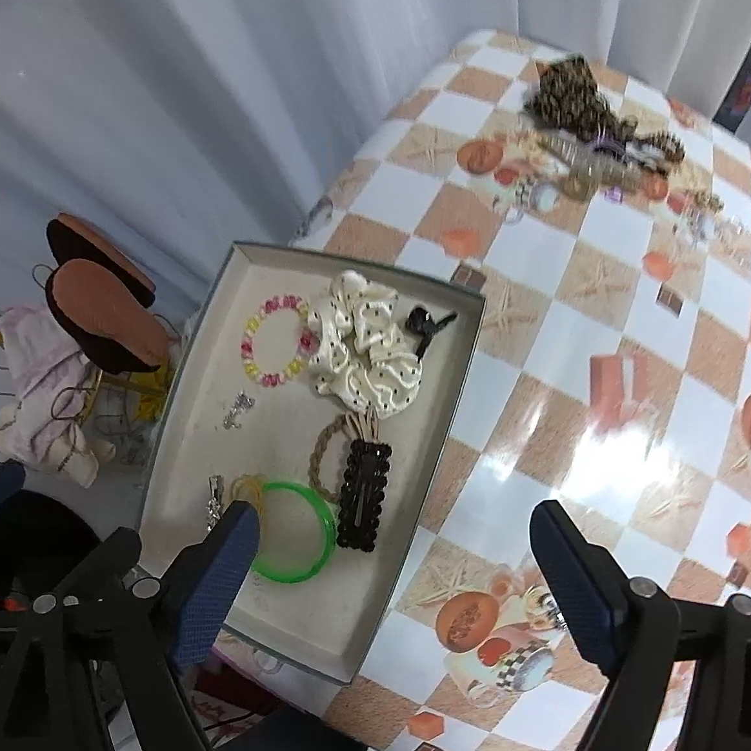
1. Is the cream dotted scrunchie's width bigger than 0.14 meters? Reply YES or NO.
NO
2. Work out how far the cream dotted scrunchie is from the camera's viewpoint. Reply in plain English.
About 0.259 meters.
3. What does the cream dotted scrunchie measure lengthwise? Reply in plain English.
around 0.104 meters
